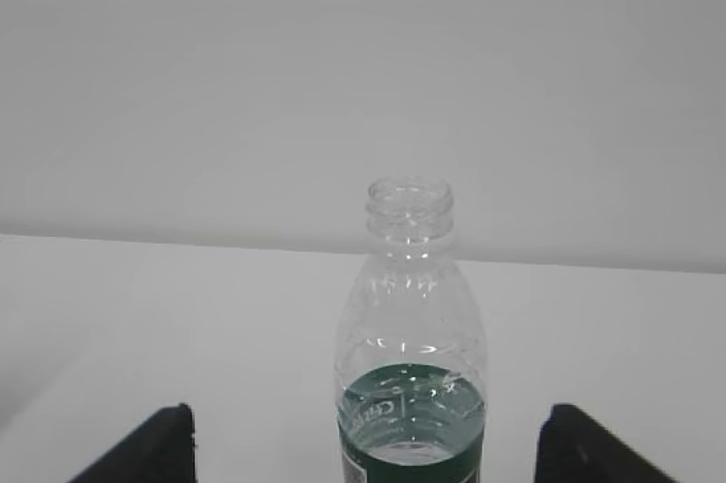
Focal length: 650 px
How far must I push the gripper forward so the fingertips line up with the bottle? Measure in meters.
0.102

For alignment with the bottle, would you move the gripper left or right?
right

